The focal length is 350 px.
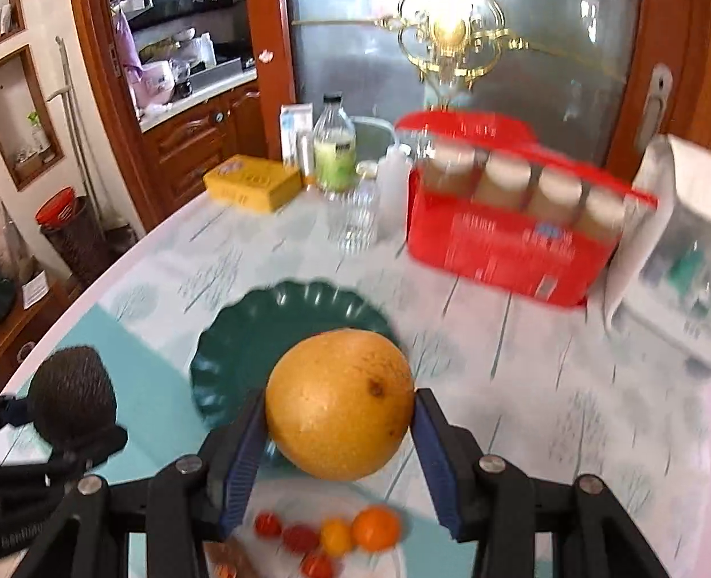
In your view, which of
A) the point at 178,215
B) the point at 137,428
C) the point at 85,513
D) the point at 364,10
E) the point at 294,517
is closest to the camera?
the point at 85,513

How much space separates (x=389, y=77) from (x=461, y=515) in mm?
649

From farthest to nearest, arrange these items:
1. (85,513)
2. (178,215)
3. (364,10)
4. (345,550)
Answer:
(178,215) > (364,10) > (345,550) > (85,513)

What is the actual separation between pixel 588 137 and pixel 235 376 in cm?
64.0

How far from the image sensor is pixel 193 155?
1388mm

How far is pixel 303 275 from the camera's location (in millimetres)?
503

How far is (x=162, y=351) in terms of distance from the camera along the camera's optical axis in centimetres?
41.0

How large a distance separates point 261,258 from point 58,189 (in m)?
1.36

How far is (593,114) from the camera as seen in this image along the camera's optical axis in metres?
0.41

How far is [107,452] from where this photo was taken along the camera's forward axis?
14.3 centimetres

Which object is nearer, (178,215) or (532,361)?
(532,361)

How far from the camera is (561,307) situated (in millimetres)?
454

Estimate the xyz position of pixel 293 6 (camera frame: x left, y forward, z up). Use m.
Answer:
(0.109, 0.498, 0.540)

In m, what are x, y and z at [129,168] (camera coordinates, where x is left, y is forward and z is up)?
(0.847, 1.069, 0.467)

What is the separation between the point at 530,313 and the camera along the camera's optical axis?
0.45 meters

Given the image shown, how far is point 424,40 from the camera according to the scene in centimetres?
46.7

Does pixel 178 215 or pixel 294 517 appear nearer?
pixel 294 517

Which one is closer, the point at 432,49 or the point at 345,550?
the point at 345,550

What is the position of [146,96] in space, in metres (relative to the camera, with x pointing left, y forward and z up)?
(0.830, 1.075, 0.792)

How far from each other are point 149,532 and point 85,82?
1.49 meters

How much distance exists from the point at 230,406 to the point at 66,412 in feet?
0.76

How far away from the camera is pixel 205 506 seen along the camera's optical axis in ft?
0.20

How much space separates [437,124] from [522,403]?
0.34 m
